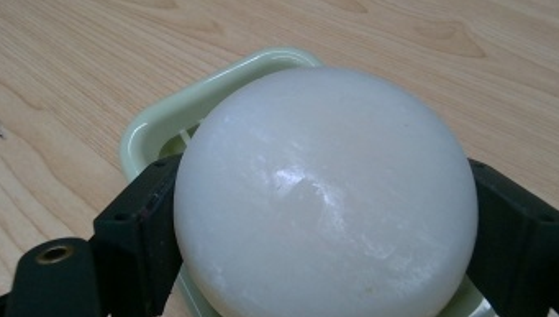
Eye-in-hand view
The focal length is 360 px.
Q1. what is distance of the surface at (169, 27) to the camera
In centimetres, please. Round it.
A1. About 21 cm.

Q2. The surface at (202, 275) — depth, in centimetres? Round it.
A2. About 7 cm.

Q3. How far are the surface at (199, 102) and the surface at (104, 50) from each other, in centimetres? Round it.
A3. About 10 cm.

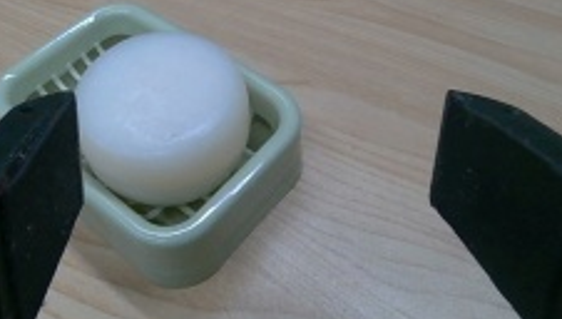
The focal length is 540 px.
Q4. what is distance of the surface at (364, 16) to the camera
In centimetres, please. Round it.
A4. About 29 cm.

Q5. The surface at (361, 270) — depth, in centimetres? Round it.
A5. About 21 cm.

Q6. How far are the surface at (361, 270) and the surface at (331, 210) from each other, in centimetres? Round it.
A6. About 3 cm.

